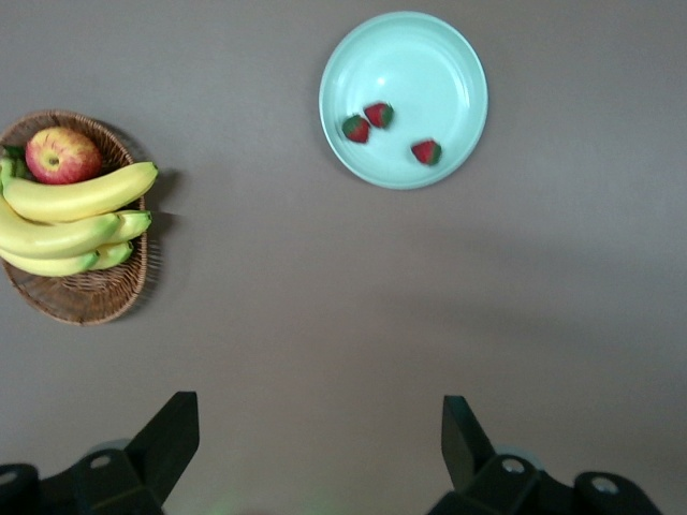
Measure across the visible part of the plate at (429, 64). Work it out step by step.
Actual size ≈ 20.1 cm
Opposite edges: (319, 100), (487, 100)
Size in the image = 487 - 319 = 168 px
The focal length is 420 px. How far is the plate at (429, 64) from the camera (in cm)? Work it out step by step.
Distance = focal length * actual size / size in the image = 420 * 20.1 / 168 = 50.2 cm
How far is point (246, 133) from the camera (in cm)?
53.4
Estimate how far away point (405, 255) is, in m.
0.561
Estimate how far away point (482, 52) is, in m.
0.502
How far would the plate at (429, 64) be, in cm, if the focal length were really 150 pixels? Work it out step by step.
Distance = focal length * actual size / size in the image = 150 * 20.1 / 168 = 17.9 cm
